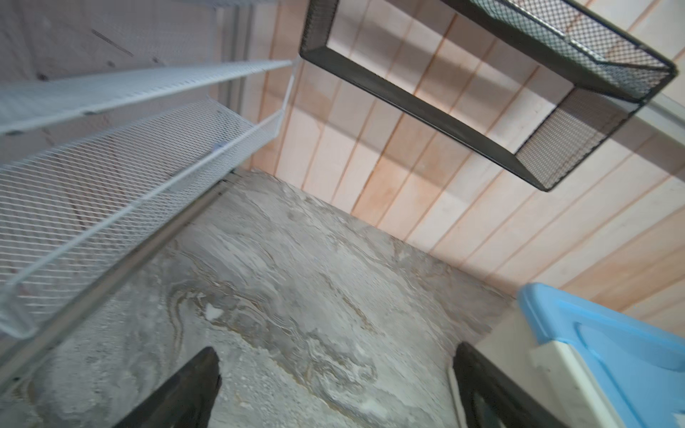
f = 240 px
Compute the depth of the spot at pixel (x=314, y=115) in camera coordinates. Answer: The depth is 45 cm.
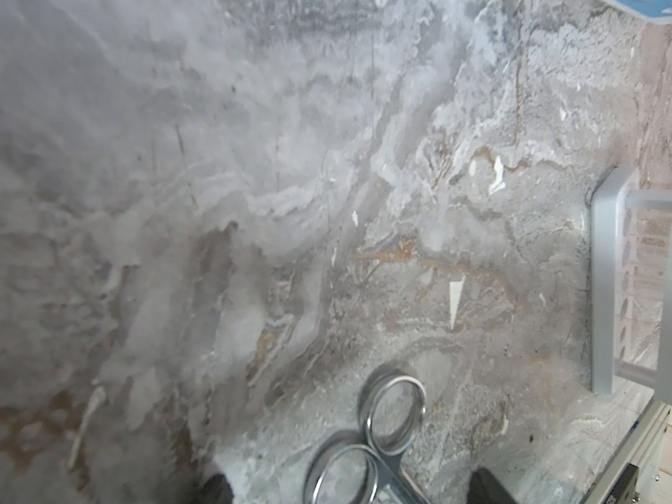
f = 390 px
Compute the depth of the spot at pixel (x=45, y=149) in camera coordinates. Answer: The depth is 7 cm.
